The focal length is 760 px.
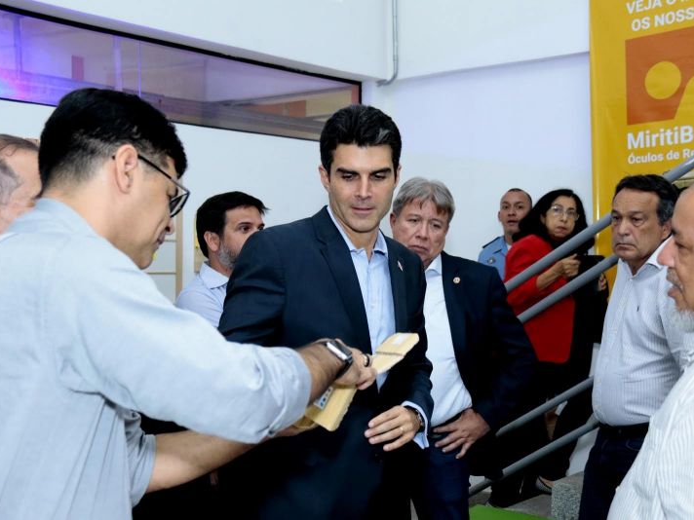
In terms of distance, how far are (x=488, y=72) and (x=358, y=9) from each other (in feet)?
4.19

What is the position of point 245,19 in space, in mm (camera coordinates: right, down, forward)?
(-762, -1799, 5693)

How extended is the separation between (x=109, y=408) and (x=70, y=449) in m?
0.09

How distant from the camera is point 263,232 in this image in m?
1.93

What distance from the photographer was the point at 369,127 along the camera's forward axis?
7.03 ft

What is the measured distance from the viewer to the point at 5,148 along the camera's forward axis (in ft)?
6.49

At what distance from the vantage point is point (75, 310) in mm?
1071

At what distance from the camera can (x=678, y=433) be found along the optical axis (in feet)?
4.58

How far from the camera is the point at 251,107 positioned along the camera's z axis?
242 inches

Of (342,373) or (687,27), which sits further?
(687,27)

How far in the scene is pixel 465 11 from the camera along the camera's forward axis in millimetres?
6252

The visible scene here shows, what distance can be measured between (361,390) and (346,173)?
613 mm

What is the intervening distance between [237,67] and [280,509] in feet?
15.7

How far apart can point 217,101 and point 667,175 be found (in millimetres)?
3513

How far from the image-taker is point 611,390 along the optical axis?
3.00m

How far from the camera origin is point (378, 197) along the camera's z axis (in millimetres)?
2103

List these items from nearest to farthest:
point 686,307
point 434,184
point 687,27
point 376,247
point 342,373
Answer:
point 342,373 < point 686,307 < point 376,247 < point 434,184 < point 687,27

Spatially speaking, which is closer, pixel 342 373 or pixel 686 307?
pixel 342 373

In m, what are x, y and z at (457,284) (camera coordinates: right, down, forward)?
(0.43, 0.10, 2.93)

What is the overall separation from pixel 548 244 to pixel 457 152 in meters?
1.81

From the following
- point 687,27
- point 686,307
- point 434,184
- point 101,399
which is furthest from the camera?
point 687,27

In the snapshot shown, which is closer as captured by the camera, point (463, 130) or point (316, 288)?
point (316, 288)

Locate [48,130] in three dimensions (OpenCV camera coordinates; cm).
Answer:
(-50, -22, 127)
